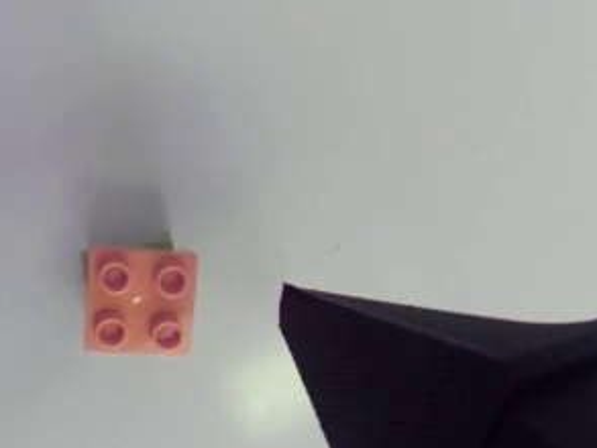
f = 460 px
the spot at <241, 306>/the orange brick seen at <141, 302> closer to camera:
orange brick seen at <141, 302>
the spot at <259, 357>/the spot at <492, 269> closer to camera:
spot at <259, 357>
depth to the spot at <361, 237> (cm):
18.8
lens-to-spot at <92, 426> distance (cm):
16.1
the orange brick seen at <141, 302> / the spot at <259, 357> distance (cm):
6.5
